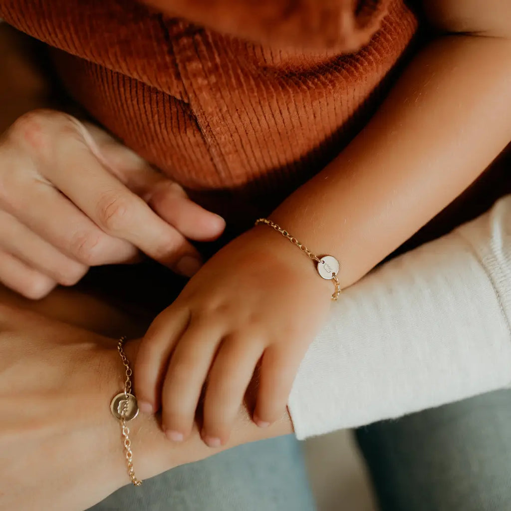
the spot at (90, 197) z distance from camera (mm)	272
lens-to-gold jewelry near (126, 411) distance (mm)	260
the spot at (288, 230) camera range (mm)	265
